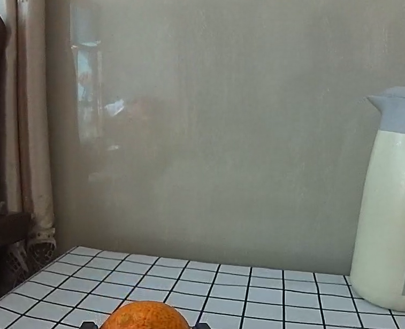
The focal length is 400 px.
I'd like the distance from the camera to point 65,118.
65.6 cm.
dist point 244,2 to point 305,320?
45.8 cm.
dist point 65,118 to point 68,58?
10.5 cm.
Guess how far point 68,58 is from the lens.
64.4 cm.
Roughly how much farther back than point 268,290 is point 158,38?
11.2 cm.
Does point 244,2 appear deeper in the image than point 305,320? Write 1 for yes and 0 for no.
1
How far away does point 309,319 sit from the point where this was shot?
43.0 cm.
